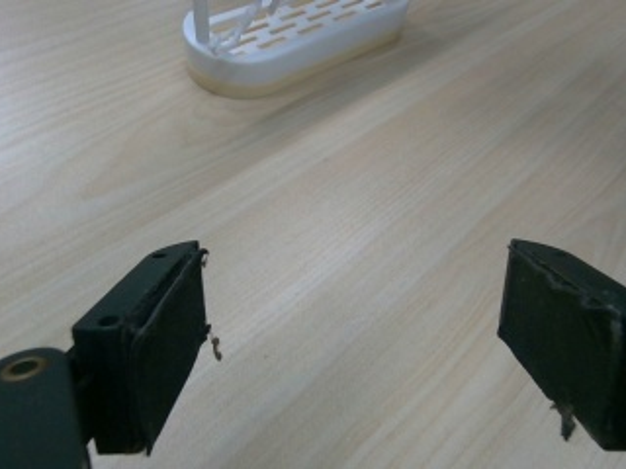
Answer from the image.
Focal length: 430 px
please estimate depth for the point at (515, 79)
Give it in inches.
11.7

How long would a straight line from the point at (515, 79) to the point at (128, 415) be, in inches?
12.6

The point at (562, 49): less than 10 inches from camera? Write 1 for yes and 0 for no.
0

